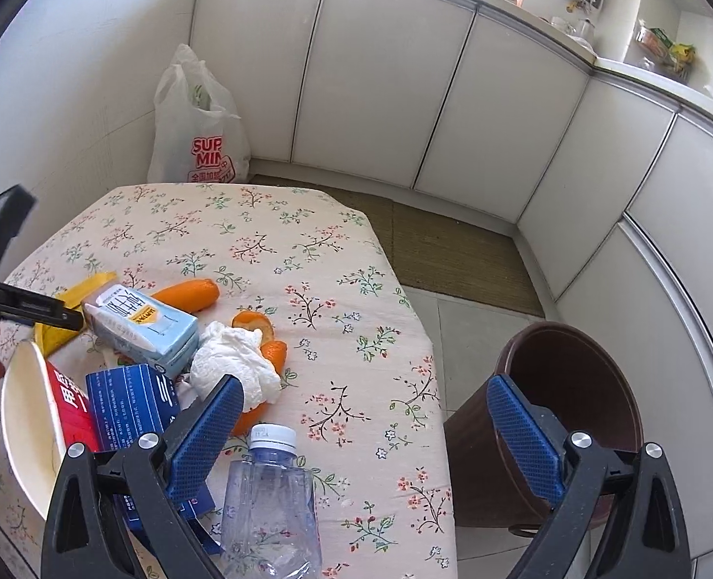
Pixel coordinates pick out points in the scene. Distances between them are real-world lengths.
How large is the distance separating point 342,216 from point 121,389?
0.360m

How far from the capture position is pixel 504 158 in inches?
31.69

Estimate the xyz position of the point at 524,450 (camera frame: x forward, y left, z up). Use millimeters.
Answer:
(74, -52, -51)

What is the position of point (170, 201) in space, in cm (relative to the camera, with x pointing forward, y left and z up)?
(38.0, 28.3, 13.4)

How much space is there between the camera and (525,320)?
29.67 inches

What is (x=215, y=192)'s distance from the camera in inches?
16.21

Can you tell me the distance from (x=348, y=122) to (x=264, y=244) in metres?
0.623

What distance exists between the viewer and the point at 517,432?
8.0cm

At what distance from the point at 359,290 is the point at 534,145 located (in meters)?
0.830

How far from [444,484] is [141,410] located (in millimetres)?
234

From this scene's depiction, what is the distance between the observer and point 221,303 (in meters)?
0.283

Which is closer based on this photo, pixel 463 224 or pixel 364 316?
pixel 364 316

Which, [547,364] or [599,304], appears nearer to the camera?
[547,364]

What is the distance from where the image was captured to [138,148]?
601 millimetres

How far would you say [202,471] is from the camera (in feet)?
0.230

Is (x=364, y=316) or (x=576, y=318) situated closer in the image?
(x=364, y=316)

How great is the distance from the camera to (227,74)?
672mm

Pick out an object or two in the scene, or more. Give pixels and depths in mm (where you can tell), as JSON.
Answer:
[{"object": "blue box", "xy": [133, 405], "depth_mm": 145}, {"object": "brown bin", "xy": [562, 415]}, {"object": "carrot", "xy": [186, 293], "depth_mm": 258}, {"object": "white plastic shopping bag", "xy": [199, 132], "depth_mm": 633}, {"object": "white tissue", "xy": [233, 361], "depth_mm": 194}, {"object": "red paper cup", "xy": [35, 415]}]
